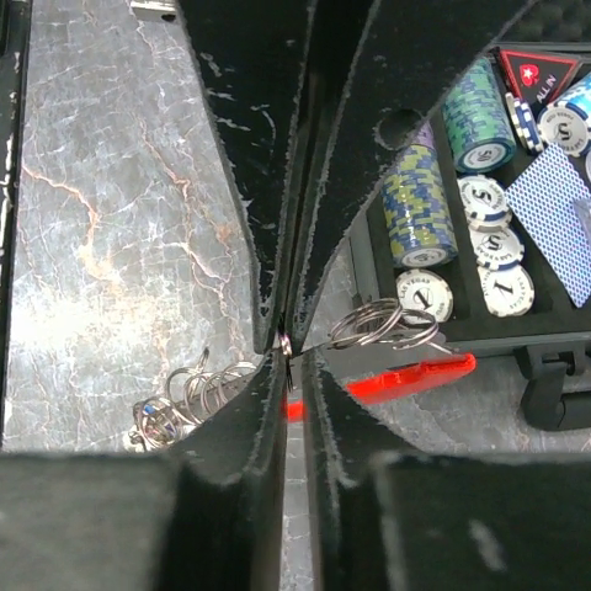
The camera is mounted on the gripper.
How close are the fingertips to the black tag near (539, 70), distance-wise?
I estimate 32.6 cm.
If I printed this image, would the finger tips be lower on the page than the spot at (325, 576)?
No.
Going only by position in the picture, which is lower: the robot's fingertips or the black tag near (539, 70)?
The robot's fingertips are lower in the picture.
